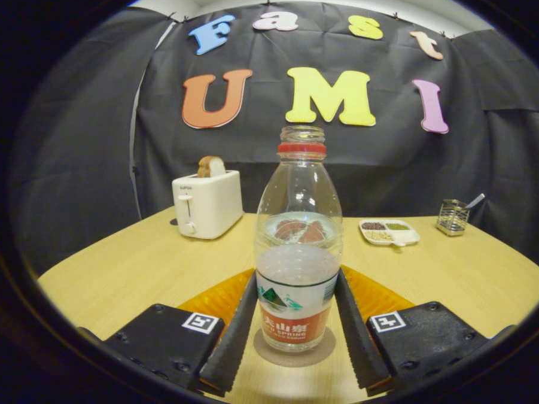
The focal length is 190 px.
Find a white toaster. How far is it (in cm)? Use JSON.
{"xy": [208, 195], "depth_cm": 41.9}
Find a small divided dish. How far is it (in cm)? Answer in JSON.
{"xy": [386, 232], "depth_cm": 46.2}
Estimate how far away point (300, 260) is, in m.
0.095
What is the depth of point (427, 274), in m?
0.267
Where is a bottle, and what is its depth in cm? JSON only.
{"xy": [298, 229], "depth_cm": 9.7}
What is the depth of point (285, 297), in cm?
9.3
